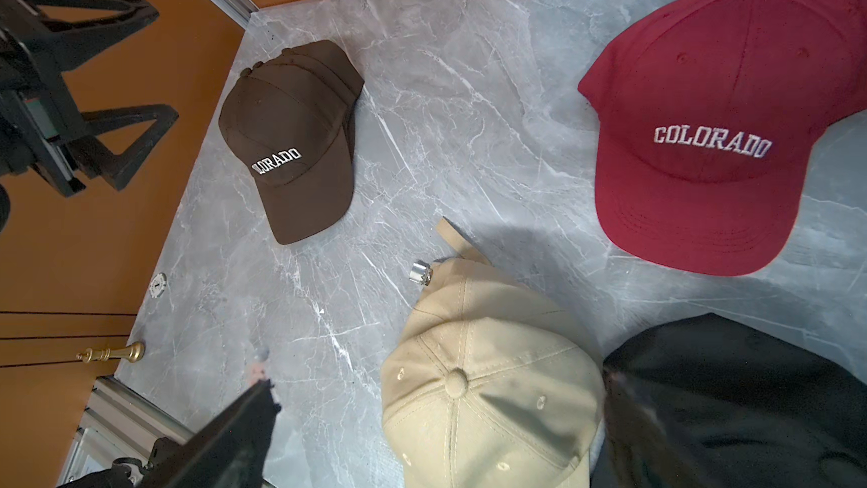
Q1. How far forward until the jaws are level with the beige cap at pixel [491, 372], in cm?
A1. Around 9.6 cm to go.

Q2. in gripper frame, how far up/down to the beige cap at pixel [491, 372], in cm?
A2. It's 10.8 cm down in the gripper's frame.

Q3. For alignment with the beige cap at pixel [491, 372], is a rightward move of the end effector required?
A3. Yes

